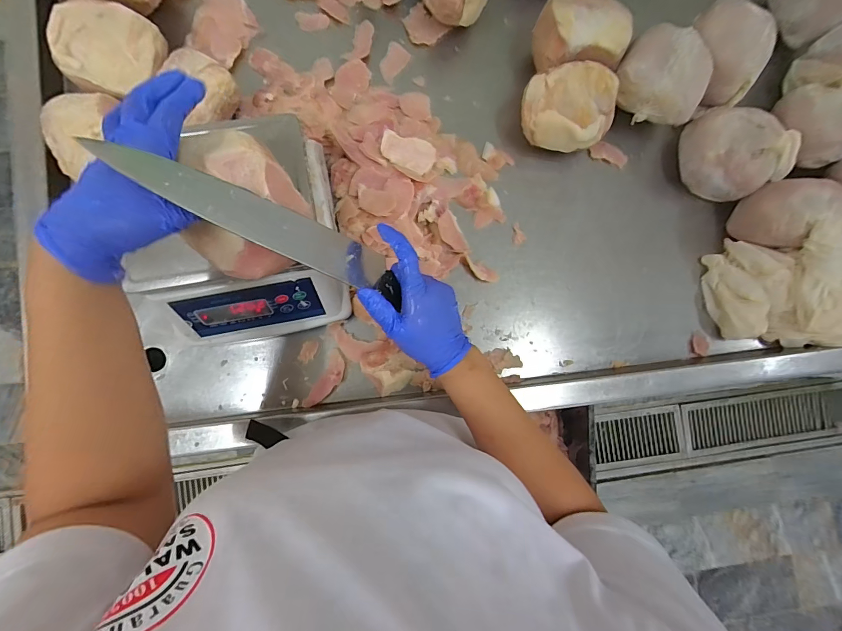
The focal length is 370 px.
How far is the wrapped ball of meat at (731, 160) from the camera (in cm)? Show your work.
Edge pixels: (677, 150), (799, 150)
Real span ≈ 18.7 cm
Span in the image = 799 - 677 = 122 px
Depth = focal length × real span / span in the image = 370 × 18.7 / 122 = 56.7 cm
